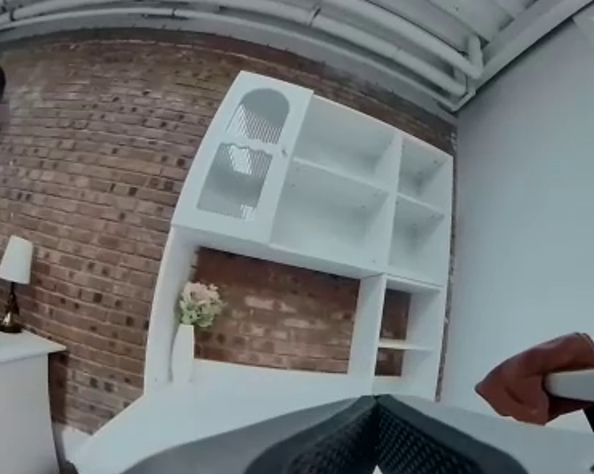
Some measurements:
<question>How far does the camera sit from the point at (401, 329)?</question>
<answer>110 cm</answer>
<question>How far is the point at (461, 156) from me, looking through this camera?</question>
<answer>143 cm</answer>
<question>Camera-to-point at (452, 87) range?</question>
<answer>124 cm</answer>
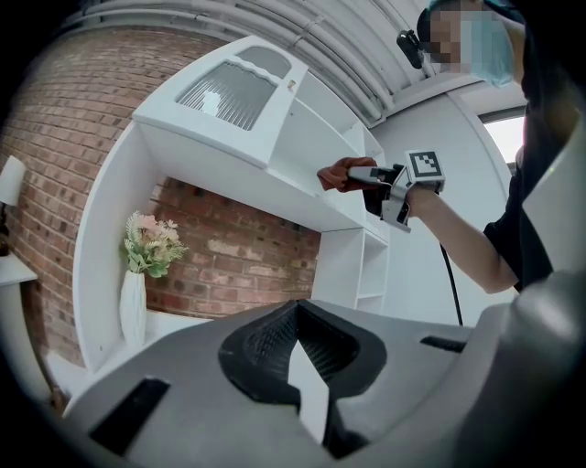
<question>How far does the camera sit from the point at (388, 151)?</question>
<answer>111 cm</answer>
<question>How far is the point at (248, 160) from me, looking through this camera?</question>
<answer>26 cm</answer>
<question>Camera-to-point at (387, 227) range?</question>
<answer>67 cm</answer>
